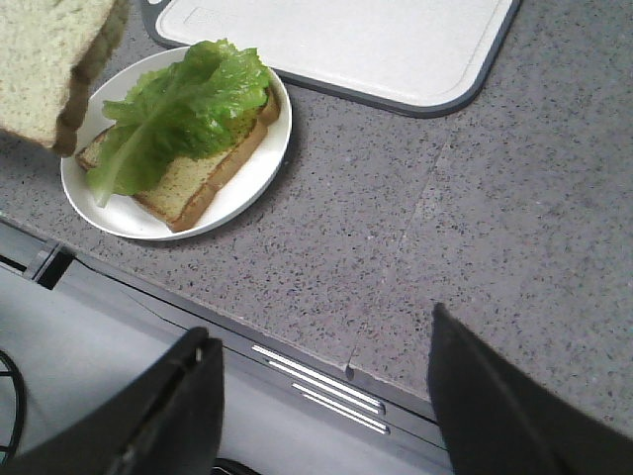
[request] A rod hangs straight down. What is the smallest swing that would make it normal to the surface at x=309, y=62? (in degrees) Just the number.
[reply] 1
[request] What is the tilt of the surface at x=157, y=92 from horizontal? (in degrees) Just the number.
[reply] 23
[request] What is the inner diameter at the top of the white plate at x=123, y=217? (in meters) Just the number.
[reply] 0.18
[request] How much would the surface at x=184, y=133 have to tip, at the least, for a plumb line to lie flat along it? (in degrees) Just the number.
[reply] 34
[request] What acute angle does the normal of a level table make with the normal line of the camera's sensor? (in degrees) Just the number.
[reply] 28
